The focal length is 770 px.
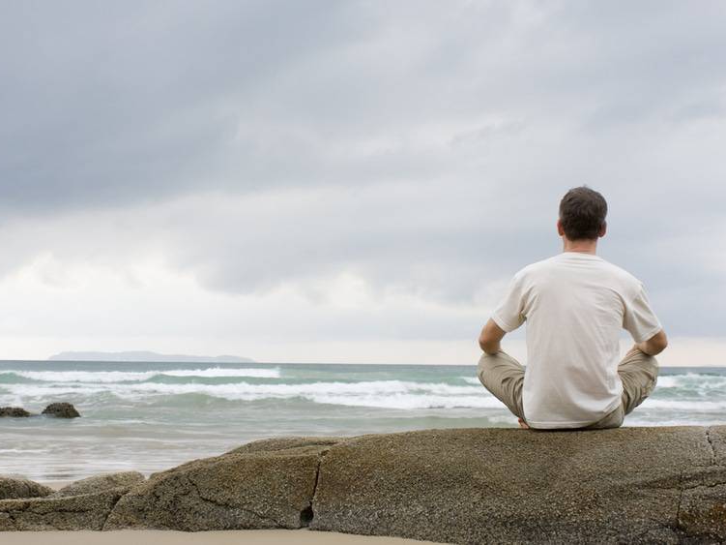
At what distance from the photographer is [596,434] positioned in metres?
3.85

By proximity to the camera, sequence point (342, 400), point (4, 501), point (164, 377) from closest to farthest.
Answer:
point (4, 501) → point (342, 400) → point (164, 377)

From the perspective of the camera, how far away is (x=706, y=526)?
3.47 metres

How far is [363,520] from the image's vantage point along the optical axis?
390 centimetres

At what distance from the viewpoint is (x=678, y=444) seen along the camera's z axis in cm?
376

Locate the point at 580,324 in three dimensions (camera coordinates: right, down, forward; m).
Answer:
(1.04, 0.25, 3.72)

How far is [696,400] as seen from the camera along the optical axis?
92.9ft

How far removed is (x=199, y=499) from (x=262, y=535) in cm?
48

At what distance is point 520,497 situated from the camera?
3.68 meters

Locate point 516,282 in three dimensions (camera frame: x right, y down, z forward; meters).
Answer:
(0.76, 0.05, 3.87)

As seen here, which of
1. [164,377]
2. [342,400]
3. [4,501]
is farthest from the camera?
[164,377]

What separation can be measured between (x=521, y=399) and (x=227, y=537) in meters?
1.65

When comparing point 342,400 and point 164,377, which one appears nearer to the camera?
point 342,400

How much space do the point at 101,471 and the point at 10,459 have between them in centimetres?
200

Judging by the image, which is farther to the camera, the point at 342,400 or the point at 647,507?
the point at 342,400

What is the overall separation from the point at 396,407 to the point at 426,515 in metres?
21.6

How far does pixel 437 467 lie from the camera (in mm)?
3907

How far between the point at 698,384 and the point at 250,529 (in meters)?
35.5

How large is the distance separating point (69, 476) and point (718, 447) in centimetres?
657

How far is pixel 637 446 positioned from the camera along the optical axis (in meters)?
3.74

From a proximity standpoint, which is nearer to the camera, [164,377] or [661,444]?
[661,444]

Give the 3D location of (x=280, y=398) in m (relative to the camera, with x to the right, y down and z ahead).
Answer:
(-2.70, 4.14, 25.44)

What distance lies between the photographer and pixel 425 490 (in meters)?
3.86
